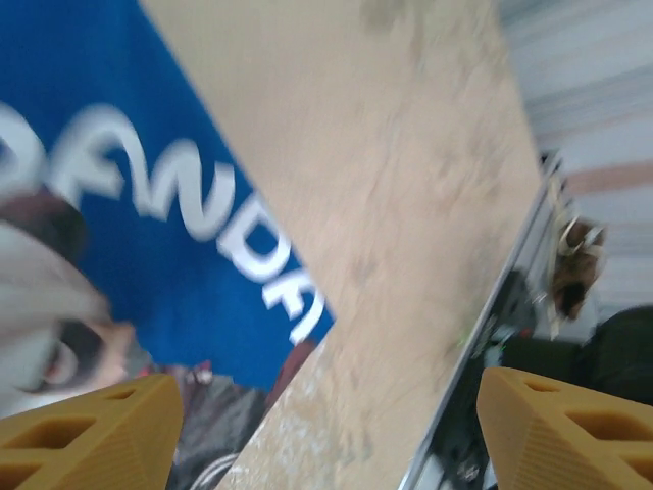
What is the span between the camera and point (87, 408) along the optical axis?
0.243 ft

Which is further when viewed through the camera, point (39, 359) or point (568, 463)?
point (39, 359)

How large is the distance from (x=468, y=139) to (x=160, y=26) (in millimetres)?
259

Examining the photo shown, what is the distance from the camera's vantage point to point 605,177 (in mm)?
490

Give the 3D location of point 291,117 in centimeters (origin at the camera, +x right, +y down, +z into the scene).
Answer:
(-1.6, -6.2, 19.9)

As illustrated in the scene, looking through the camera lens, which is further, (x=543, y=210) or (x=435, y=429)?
(x=543, y=210)

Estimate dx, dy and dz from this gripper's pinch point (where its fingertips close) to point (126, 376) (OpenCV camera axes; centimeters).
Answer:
(-6.8, 1.1, 4.1)

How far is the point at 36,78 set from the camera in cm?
11.8

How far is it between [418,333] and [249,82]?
0.187m

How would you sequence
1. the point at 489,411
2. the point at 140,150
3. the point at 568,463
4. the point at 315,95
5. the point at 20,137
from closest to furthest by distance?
the point at 568,463 < the point at 489,411 < the point at 20,137 < the point at 140,150 < the point at 315,95

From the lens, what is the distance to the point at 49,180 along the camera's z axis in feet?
0.390

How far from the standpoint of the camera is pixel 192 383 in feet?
0.492

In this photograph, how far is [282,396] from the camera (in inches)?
7.30

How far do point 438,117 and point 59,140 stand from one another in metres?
0.254

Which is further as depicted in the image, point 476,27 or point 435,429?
point 476,27

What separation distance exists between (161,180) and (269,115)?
67 millimetres

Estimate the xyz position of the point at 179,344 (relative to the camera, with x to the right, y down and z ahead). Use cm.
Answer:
(-5.3, 3.8, 14.7)

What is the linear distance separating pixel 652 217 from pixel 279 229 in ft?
1.729

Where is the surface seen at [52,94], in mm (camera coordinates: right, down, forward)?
(-83, -46, 121)

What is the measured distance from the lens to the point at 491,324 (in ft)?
1.093

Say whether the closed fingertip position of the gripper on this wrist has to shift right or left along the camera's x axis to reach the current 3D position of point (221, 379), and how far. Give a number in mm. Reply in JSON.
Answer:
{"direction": "left", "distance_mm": 41}

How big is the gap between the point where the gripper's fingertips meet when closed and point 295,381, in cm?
10.4

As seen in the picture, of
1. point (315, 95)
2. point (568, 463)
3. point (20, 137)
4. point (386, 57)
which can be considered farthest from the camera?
point (386, 57)

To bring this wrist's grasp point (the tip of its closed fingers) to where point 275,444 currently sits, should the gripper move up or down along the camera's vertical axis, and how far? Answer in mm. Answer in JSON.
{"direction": "down", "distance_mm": 59}

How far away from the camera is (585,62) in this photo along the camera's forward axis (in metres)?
0.432

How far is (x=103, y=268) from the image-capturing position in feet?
0.430

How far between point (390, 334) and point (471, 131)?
19.7 cm
